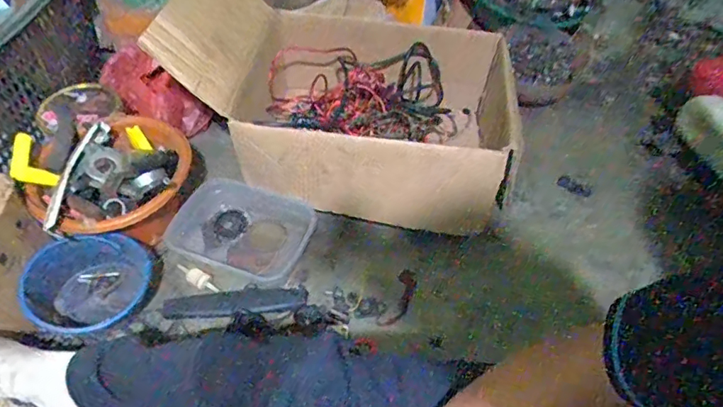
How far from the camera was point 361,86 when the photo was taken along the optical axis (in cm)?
103.7

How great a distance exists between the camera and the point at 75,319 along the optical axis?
0.816m

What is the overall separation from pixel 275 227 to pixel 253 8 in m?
0.457

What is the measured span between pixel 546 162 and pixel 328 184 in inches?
19.37

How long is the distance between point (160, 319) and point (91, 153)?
0.305 m

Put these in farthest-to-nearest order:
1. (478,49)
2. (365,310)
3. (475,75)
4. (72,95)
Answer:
(475,75), (478,49), (72,95), (365,310)

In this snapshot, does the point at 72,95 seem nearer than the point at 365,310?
No

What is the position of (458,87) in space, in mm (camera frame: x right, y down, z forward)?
(264, -316, 1336)

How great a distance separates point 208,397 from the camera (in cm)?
73.4

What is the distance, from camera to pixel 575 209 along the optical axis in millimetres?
1043

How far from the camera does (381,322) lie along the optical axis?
0.868 m

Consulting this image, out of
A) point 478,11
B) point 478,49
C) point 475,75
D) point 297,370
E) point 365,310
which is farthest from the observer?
point 478,11

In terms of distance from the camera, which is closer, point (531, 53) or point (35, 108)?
point (35, 108)

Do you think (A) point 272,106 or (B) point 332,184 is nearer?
(B) point 332,184

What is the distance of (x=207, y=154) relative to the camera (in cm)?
110.4

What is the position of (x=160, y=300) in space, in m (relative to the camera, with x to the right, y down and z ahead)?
(-0.346, 0.167, 0.845)

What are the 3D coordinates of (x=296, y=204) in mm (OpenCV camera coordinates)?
(-126, 2, 949)

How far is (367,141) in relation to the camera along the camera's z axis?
830 millimetres

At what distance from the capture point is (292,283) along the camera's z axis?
0.871m

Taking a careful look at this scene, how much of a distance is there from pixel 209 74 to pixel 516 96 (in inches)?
28.73

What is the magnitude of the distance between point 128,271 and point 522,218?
777 mm

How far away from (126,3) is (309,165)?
520 mm

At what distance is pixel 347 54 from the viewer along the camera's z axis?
1070mm
